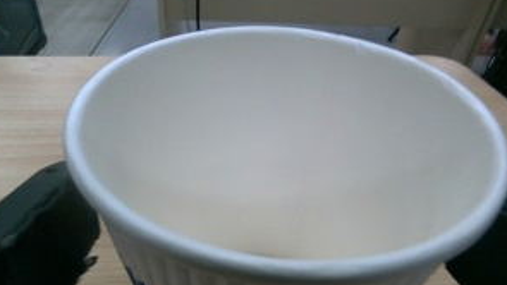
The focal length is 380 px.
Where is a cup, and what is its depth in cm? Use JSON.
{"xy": [287, 160], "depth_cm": 10.7}
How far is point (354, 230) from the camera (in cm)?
9.9
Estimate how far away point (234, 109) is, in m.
0.10
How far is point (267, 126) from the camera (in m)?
0.10
